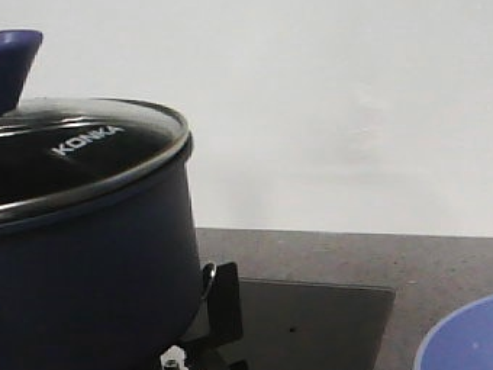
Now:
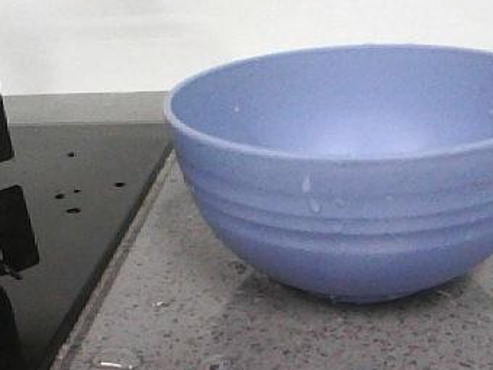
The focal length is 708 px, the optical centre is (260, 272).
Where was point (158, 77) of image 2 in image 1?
[368, 218]
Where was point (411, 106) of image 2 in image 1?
out of view
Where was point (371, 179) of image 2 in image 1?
out of view
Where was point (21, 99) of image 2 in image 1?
[239, 236]
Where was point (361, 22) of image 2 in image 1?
out of view
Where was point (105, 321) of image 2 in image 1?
out of view
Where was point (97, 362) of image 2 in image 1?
out of view
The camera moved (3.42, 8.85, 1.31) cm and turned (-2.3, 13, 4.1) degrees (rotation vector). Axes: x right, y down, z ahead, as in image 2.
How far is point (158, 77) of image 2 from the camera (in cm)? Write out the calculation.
Match in image 1: (368, 218)
Lens distortion: small
Without the rotation = (368, 218) rotated by (2.3, -13, -4.1) degrees = (202, 188)
Shift in y = 188 - 77 = 111 px
Pixels from centre = 188 - 272 = -84 px
Depth = (focal length * move down - pixels from centre * move ahead) / shift = (708 * 8.85 - (-84) * 1.31) / 111 = (6265.8 - (-110.04)) / 111 = 6375.84 / 111 = 57.4 cm
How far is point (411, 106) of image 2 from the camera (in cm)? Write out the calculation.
Match in image 1: out of view, so can't triangulate
Estimated depth ~ 32.6 cm
